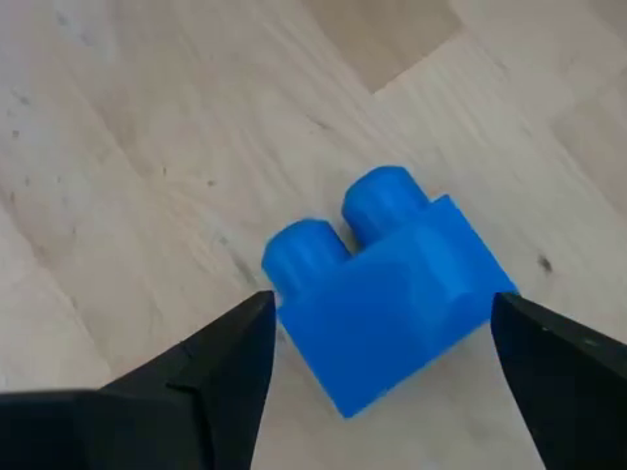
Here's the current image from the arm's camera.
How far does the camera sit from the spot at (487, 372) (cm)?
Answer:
The camera is 15.0 centimeters from the spot at (487, 372).
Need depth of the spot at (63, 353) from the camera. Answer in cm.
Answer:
I'd estimate 16.8 centimeters.
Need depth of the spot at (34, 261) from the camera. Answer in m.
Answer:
Somewhere near 0.175 meters.
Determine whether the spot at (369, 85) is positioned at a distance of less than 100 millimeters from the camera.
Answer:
no
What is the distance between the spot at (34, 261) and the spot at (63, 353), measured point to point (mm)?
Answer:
Best guess: 38 millimeters.
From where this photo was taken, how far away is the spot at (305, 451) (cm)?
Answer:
I'd say 15.3 centimeters.
